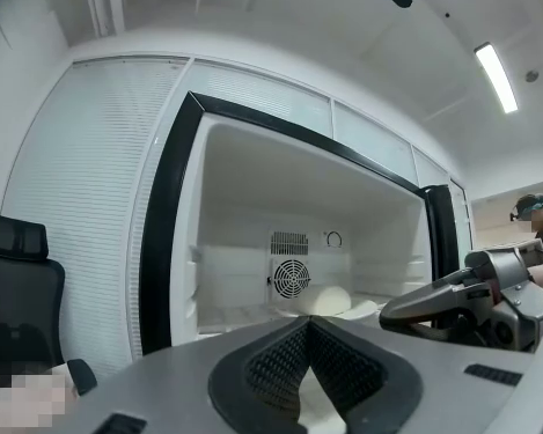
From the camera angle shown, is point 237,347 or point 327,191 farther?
point 327,191

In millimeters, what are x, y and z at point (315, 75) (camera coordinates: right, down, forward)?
(315, -1217, 1254)

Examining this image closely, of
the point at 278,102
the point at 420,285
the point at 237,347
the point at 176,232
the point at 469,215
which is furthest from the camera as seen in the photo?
the point at 469,215

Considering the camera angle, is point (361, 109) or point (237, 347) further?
point (361, 109)

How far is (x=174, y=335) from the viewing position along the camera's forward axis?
9.5 centimetres

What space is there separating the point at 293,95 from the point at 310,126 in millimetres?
290

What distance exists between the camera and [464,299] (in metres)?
0.078

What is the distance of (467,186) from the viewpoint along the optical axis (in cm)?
188.9

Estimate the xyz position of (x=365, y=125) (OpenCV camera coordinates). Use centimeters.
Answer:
(76.5, -81.0, 127.6)

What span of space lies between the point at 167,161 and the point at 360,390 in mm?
174

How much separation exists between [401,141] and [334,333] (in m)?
2.043

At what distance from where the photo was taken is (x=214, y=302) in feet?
0.925

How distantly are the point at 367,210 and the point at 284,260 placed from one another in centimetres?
19.2

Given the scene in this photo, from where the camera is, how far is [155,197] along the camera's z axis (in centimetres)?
11.0

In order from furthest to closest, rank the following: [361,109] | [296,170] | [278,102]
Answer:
1. [361,109]
2. [278,102]
3. [296,170]

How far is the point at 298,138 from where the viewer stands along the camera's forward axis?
0.163 metres

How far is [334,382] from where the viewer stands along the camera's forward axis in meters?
0.066

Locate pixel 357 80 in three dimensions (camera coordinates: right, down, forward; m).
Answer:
(0.817, -1.474, 1.454)

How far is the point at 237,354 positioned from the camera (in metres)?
0.062

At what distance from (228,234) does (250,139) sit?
0.657ft

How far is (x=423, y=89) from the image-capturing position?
1.479 metres

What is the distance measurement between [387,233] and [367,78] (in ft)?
7.364

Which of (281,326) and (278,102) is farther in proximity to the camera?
(278,102)
